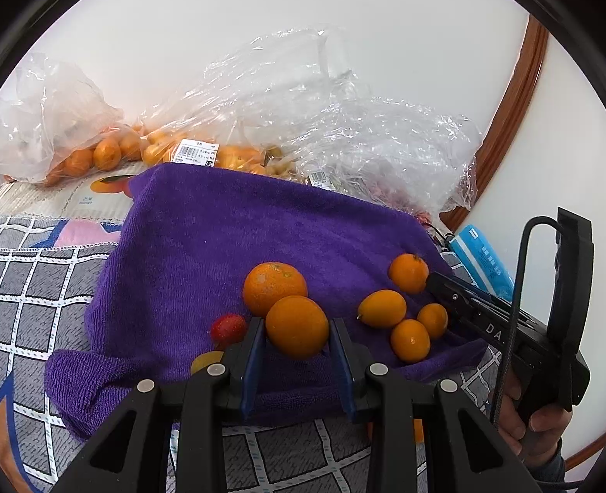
> Order the spot at pixel (312,423) and the spot at pixel (274,165) by distance to the camera: which is closest?
spot at pixel (312,423)
> the depth at the spot at pixel (487,190) in centimeters?
50.2
> Estimate depth: the spot at pixel (277,135). Report lengths in centimeters.
28.5
> What's the z-distance of the spot at pixel (241,417) from the camera in centimeters?
6.1
> Pick the nearer of the spot at pixel (102,202) and the spot at pixel (309,457).
spot at pixel (309,457)
> Estimate, in the real 3D scene, the distance from the spot at pixel (312,423) to the spot at pixel (241,417). Report lengths in centimeters.
7.3
> How far apart, point to point, are the spot at pixel (102,202) and the spot at pixel (277,135) in centimeters?
22.3
